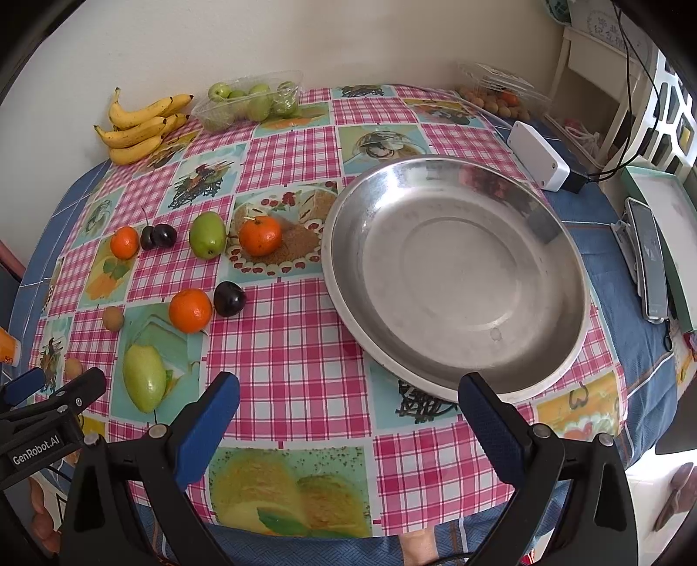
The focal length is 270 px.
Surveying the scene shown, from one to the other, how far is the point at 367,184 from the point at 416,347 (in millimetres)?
144

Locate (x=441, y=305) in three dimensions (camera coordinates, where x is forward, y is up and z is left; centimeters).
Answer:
(19.9, -0.5, -7.3)

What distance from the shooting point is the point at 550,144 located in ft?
1.058

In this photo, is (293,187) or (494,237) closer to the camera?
(494,237)

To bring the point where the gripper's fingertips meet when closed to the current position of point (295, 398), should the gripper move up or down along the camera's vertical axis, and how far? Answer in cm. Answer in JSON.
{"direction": "down", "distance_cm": 3.2}

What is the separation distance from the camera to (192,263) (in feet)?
0.756

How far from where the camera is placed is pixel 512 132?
11.21 inches

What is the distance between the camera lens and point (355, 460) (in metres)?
0.150

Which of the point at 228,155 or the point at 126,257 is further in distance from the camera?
the point at 228,155

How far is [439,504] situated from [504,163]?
1.259 feet

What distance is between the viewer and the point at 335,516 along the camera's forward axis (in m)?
0.131

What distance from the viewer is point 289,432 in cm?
16.1

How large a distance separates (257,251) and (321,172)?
129 millimetres

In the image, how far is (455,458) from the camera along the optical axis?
5.68 inches

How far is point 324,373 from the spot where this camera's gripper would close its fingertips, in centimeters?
5.5

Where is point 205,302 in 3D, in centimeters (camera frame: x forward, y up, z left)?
(18.6, -0.3, 10.9)

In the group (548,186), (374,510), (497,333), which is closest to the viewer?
(374,510)

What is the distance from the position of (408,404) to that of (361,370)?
40mm

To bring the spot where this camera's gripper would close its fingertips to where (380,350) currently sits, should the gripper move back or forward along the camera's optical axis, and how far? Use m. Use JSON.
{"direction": "forward", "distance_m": 0.023}

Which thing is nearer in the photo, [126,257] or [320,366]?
[320,366]

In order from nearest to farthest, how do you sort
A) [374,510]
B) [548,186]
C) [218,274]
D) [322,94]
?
[374,510] → [218,274] → [548,186] → [322,94]

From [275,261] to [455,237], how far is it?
16.4 cm

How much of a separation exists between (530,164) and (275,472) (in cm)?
44.1

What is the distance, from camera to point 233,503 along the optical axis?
0.133 m

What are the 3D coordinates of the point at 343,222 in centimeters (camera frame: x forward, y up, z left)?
(20.6, 6.1, 0.3)

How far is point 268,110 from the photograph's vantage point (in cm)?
32.9

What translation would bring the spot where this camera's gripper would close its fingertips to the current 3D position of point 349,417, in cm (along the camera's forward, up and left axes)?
(3.6, -4.1, 0.0)
